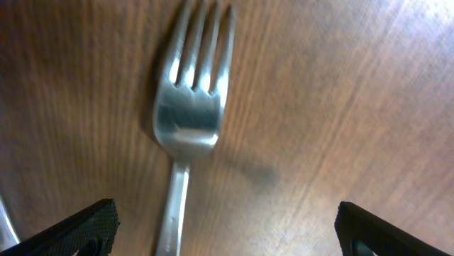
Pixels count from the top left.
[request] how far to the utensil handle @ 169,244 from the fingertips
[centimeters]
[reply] 8.2 cm
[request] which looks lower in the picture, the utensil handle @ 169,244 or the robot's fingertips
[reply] The utensil handle @ 169,244
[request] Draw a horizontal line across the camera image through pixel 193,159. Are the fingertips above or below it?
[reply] Below
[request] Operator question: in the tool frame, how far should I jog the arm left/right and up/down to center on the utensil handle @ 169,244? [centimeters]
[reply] Left 3.8 cm, down 6.4 cm
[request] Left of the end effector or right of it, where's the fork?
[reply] Left
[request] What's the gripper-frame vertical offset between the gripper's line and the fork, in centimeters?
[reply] Up 4.0 cm
